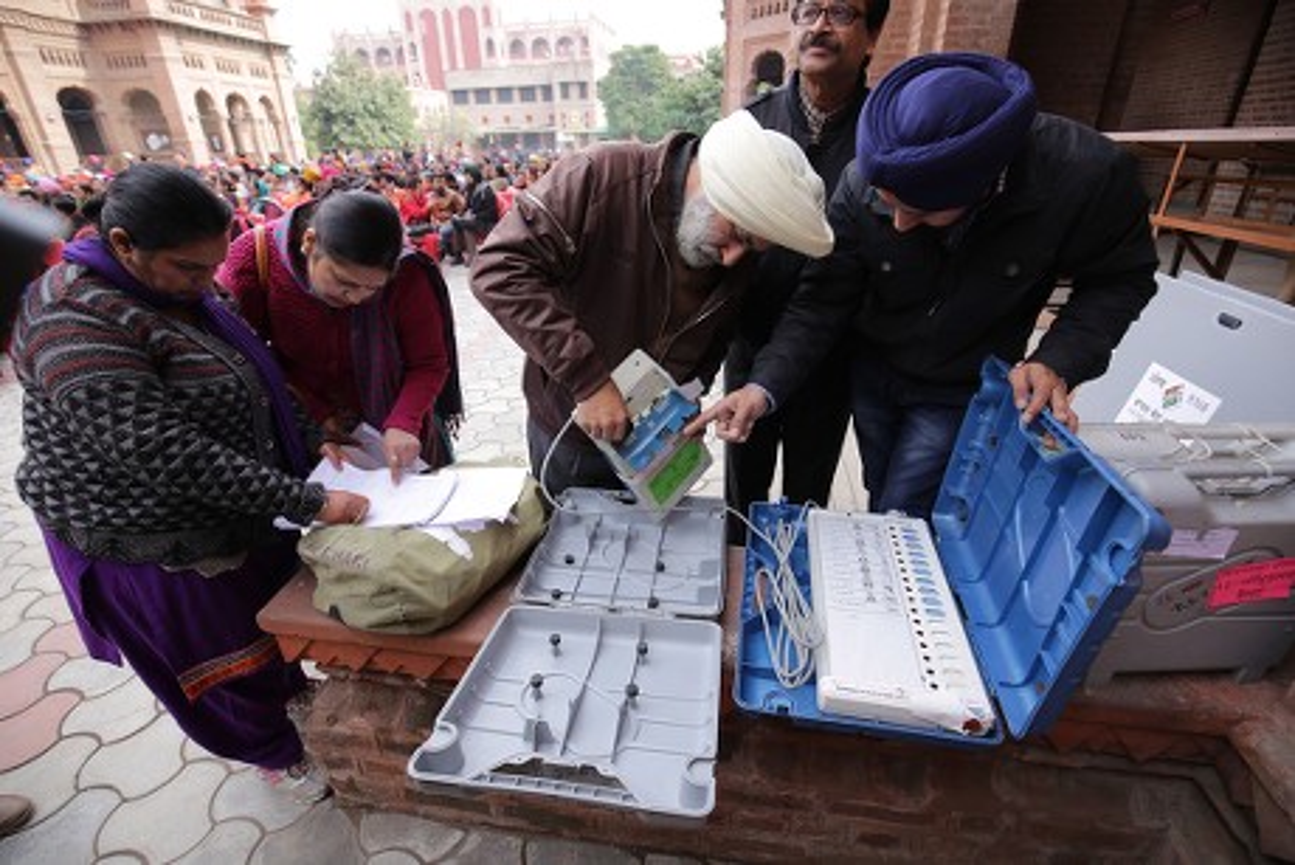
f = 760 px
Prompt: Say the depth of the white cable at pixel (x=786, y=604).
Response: 1.40 m

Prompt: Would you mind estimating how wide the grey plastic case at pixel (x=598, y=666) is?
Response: 0.41 m

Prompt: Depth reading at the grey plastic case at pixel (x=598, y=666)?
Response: 1.29 m

